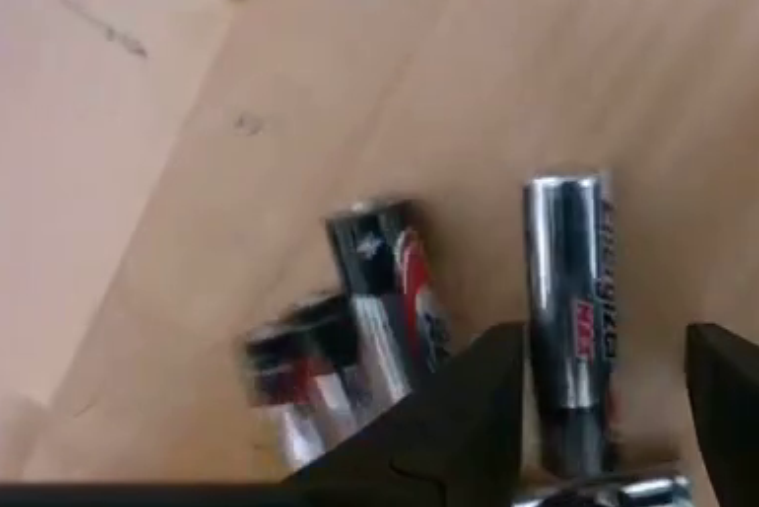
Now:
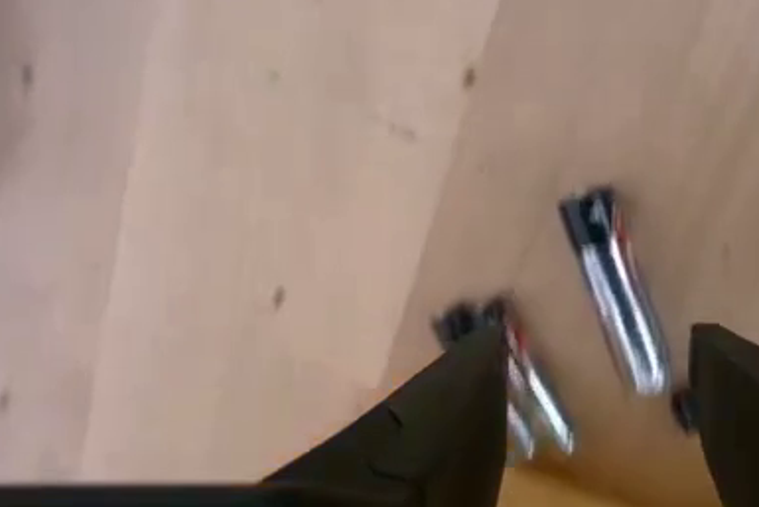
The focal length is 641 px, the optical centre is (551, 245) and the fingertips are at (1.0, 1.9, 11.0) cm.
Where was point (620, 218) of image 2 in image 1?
[414, 249]
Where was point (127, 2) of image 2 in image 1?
out of view
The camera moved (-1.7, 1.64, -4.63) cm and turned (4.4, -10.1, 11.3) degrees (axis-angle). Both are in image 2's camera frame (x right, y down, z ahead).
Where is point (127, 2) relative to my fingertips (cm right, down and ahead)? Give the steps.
In image 1: out of view, so can't triangulate
Estimated depth ≈ 17.4 cm
Right of the camera ≈ -11.7 cm
Down from the camera ≈ -6.7 cm
From the fingertips = (right, down, depth) − fingertips = (-11.7, -6.7, 17.4) − (1.0, 1.9, 11.0) = (-12.7, -8.6, 6.4) cm
Between the fingers? no
